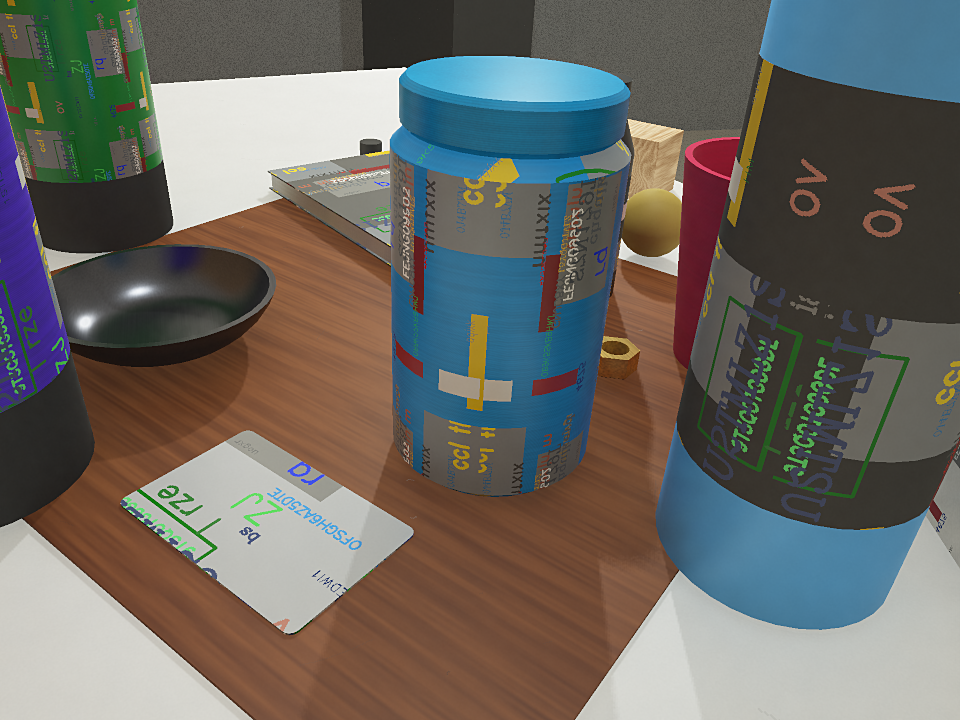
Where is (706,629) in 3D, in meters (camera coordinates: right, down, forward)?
(0.067, 0.079, 0.225)

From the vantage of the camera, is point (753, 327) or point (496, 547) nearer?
point (753, 327)

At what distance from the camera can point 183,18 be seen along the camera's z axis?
3.197 meters

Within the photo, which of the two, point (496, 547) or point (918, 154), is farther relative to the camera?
point (496, 547)

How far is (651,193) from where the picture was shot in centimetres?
43.6

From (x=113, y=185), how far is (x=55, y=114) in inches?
1.70

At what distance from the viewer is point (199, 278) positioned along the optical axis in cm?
37.6

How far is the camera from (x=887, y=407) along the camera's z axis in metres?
0.183

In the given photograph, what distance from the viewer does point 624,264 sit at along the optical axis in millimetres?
445

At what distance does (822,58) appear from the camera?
0.527 ft

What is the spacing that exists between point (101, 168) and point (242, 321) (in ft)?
0.518

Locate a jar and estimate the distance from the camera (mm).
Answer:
(502,265), 215 mm

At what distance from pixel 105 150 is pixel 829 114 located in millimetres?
364

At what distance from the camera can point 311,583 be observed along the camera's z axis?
22.9 centimetres

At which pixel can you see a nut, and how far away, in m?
(618, 358), 0.333 m

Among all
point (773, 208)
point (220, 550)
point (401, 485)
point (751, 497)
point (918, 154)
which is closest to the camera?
point (918, 154)

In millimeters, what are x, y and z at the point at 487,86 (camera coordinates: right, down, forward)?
(2, -75, 210)

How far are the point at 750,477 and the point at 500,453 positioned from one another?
7.9 cm

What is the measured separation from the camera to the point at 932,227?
0.160 meters
